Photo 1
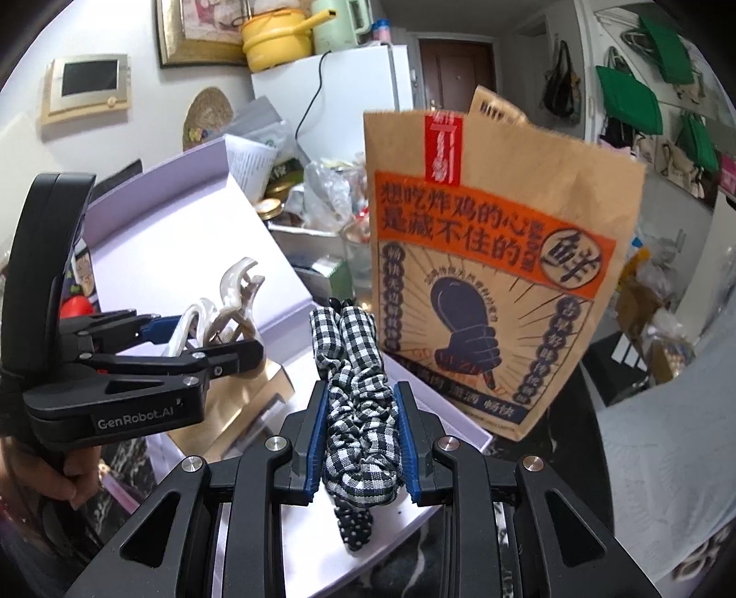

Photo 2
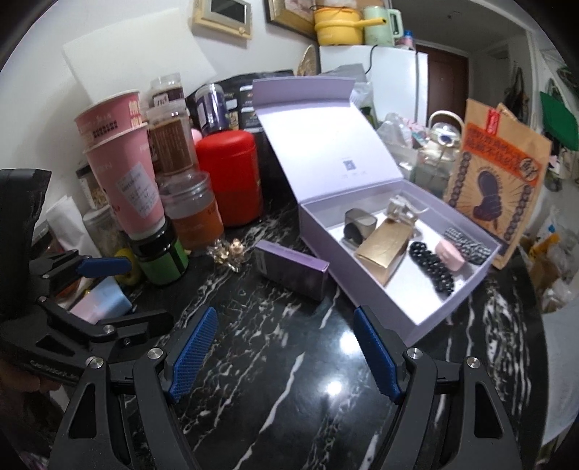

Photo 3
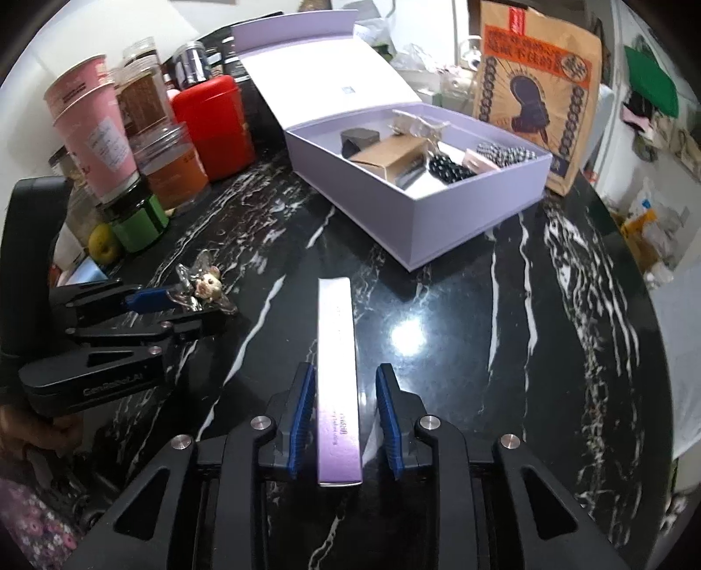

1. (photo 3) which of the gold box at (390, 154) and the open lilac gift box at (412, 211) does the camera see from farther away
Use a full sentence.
Given the gold box at (390, 154) and the open lilac gift box at (412, 211), the farther one from the lens is the gold box.
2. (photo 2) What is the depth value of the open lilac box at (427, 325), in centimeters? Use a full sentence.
In camera coordinates, the open lilac box at (427, 325) has a depth of 17.2 centimetres.
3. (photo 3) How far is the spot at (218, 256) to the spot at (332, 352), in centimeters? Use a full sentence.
The Euclidean distance from the spot at (218, 256) to the spot at (332, 352) measures 18.2 centimetres.
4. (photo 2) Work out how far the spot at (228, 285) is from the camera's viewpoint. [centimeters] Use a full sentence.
The spot at (228, 285) sits 28.2 centimetres from the camera.
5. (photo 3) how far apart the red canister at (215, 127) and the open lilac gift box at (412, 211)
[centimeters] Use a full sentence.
The straight-line distance between the red canister at (215, 127) and the open lilac gift box at (412, 211) is 30.2 centimetres.
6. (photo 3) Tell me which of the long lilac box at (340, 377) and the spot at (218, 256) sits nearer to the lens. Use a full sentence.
Checking the long lilac box at (340, 377) against the spot at (218, 256), the one with less depth is the long lilac box at (340, 377).
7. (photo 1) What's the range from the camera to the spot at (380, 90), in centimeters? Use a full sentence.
Relative to the camera, the spot at (380, 90) sits at a depth of 65.2 centimetres.
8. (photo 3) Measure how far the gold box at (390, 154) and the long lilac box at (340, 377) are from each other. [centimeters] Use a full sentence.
The Euclidean distance from the gold box at (390, 154) to the long lilac box at (340, 377) measures 22.0 centimetres.
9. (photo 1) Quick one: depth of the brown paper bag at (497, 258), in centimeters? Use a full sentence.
The depth at the brown paper bag at (497, 258) is 13.8 centimetres.
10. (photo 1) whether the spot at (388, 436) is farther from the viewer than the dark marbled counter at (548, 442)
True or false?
False.
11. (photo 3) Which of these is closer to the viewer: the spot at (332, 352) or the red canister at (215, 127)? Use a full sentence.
Measured from the camera, the closer of the spot at (332, 352) and the red canister at (215, 127) is the spot at (332, 352).
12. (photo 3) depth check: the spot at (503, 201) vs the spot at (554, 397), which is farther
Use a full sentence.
Of the two, the spot at (503, 201) and the spot at (554, 397), the farther is the spot at (503, 201).
